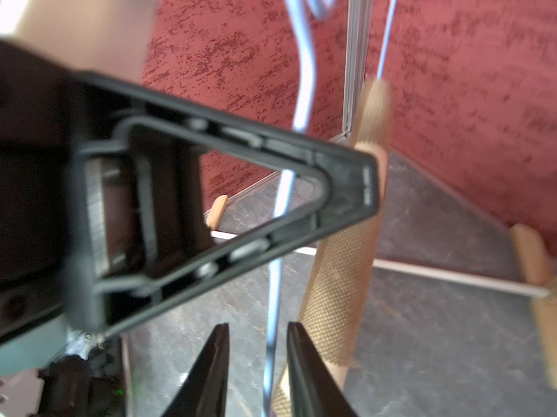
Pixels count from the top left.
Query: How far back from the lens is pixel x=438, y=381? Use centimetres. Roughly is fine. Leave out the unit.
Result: 36
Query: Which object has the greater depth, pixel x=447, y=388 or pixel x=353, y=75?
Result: pixel x=353, y=75
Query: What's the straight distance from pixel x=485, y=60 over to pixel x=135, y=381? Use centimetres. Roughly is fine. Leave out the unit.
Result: 77
